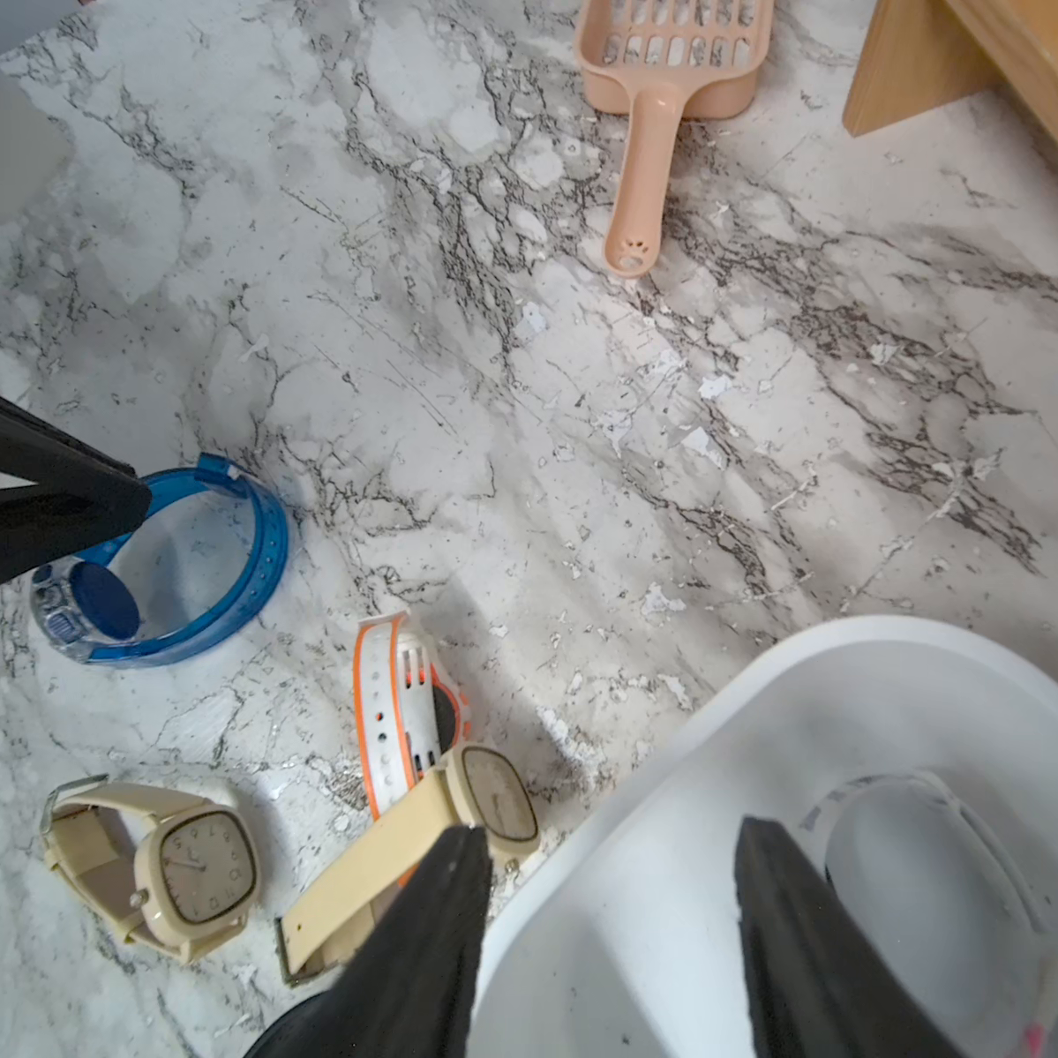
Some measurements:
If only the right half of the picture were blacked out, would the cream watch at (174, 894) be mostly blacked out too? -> No.
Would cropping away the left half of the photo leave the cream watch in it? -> No.
